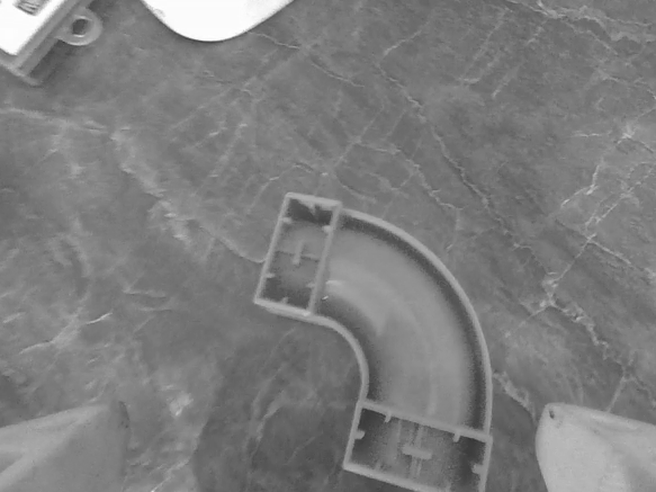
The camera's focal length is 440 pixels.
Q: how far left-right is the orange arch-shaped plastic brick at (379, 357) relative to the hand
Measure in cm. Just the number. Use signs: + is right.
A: 1.2
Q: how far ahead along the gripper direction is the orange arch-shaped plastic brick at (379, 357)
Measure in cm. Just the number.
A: 2.3
